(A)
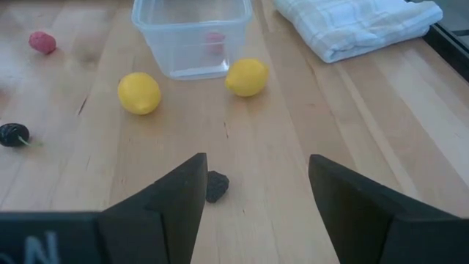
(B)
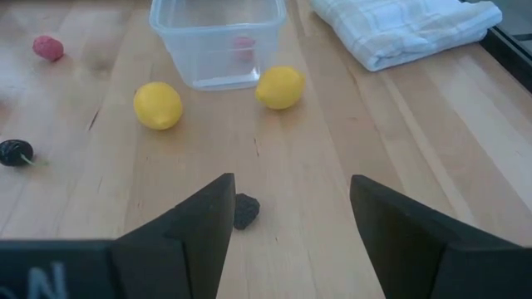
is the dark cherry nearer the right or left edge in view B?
Left
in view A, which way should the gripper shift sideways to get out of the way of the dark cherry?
Right
